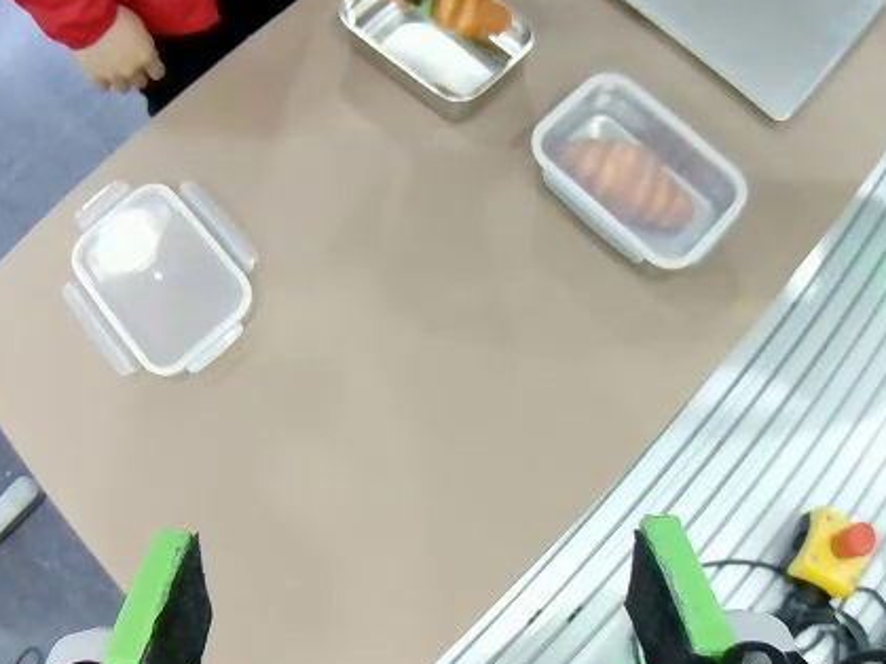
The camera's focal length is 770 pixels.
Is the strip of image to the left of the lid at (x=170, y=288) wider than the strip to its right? no
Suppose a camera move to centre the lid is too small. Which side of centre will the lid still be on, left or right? left
